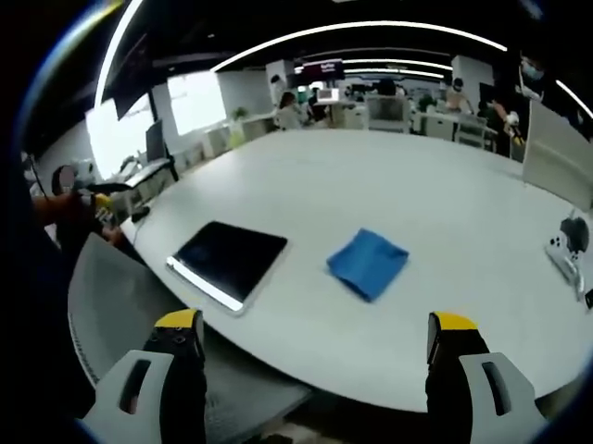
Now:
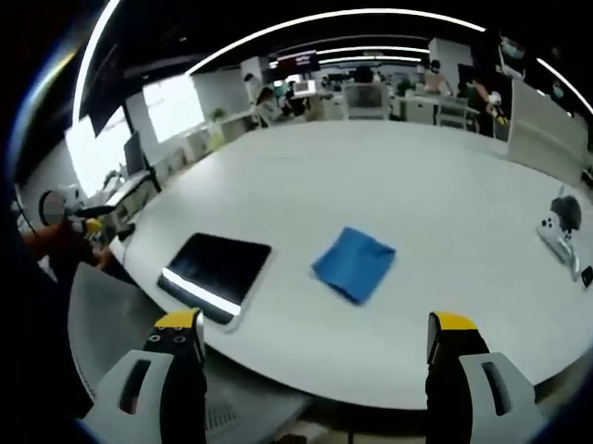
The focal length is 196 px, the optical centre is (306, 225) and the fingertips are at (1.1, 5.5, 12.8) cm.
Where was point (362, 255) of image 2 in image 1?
[375, 255]
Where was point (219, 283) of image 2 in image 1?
[230, 270]
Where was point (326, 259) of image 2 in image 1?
[341, 255]
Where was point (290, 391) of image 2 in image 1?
[291, 382]
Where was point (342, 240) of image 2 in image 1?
[357, 240]
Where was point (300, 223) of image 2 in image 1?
[317, 221]
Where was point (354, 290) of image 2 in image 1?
[366, 288]
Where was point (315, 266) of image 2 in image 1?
[329, 262]
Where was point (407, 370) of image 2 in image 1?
[408, 375]
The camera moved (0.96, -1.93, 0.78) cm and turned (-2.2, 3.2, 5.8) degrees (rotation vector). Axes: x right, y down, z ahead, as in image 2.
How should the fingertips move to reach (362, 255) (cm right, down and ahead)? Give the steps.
In image 1: (375, 255)
Lens distortion: small
Without the rotation = (375, 255) rotated by (2.2, -3.2, -5.8) degrees = (365, 240)
Disparity in y = 240 - 255 = -15 px
Pixels from centre = 240 - 225 = 15 px
Depth = (focal length * move down - pixels from centre * move ahead) / disparity = (196 * (-1.93) - 15 * 0.78) / (-15) = (-378.28 - 11.7) / (-15) = -389.98 / (-15) = 26.0 cm
Right of the camera: about 7.6 cm
Down from the camera: about 4.1 cm
From the fingertips = (right, down, depth) - fingertips = (7.6, 4.1, 26.0) - (1.1, 5.5, 12.8) = (6.5, -1.4, 13.2) cm
Would the fingertips close on that exact spot? no
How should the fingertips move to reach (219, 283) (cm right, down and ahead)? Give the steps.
In image 1: (230, 270)
Lens distortion: too large to triangulate
Estimated depth: about 28.3 cm
Right of the camera: about -14.0 cm
Down from the camera: about 9.3 cm
From the fingertips = (right, down, depth) - fingertips = (-14.0, 9.3, 28.3) - (1.1, 5.5, 12.8) = (-15.1, 3.8, 15.5) cm
Would the fingertips close on that exact spot? no
